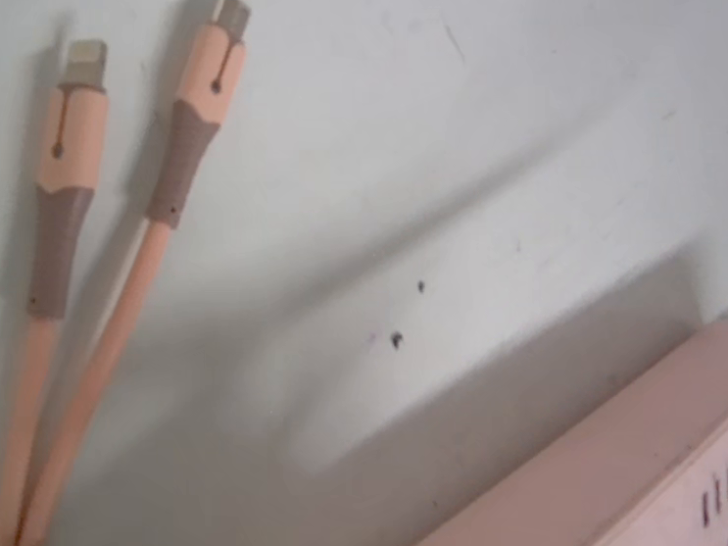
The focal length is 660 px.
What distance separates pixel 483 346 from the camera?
16.0 cm

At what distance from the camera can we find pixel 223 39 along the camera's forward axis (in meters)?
0.11

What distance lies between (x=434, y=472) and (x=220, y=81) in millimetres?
91

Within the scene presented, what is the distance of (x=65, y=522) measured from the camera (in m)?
0.10

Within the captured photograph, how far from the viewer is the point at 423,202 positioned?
0.478 feet

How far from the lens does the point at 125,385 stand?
0.330 feet

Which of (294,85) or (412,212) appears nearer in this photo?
(294,85)

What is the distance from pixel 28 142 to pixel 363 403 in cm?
7.9

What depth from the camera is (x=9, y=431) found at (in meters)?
0.09

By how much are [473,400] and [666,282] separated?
9.1cm

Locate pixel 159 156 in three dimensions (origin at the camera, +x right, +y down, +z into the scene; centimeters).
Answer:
(-3.4, -1.8, 10.3)

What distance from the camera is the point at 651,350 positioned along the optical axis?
213 mm

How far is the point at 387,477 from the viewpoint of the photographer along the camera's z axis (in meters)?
0.14

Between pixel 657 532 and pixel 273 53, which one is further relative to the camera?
pixel 657 532

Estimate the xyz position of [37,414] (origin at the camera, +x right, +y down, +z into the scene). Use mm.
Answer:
(-49, 20, 91)

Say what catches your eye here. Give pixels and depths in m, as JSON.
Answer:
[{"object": "pink power strip", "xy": [699, 485], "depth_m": 0.166}]

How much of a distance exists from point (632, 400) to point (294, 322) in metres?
0.11

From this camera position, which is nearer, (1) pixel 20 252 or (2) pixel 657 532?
(1) pixel 20 252
